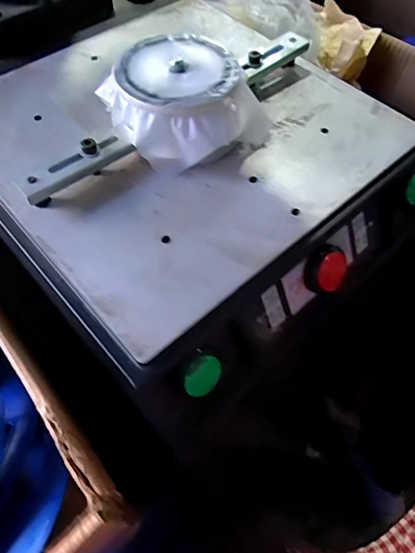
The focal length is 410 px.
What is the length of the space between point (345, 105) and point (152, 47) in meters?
0.200

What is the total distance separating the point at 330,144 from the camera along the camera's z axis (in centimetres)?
39.4

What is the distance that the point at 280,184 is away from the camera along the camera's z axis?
36.5cm

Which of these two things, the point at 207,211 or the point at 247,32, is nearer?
the point at 207,211

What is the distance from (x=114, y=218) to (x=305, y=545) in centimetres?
45.8

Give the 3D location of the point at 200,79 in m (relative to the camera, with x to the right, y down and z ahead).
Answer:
(-0.006, -0.168, 0.350)

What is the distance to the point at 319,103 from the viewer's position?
424 millimetres

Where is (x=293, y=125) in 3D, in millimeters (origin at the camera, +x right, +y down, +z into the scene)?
(86, -150, 410)

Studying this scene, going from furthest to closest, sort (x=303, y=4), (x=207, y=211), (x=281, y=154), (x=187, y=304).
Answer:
1. (x=303, y=4)
2. (x=281, y=154)
3. (x=207, y=211)
4. (x=187, y=304)

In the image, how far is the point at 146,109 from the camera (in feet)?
1.110

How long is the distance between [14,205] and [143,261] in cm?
12.6

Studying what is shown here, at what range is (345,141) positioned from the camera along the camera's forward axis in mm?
396

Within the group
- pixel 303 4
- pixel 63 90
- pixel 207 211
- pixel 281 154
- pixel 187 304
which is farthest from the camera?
pixel 303 4

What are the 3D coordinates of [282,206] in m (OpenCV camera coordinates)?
(0.064, -0.060, 0.352)

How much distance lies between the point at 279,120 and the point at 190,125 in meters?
0.117

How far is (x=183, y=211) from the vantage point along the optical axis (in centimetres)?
34.7

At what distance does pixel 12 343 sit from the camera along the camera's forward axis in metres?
0.304

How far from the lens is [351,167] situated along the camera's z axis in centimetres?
37.9

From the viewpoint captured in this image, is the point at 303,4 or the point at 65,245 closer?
the point at 65,245

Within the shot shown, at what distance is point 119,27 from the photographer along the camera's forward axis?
1.612ft

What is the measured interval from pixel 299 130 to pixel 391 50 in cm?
28.9

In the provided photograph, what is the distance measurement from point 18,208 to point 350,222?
11.47 inches

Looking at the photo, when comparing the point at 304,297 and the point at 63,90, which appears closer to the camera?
the point at 304,297
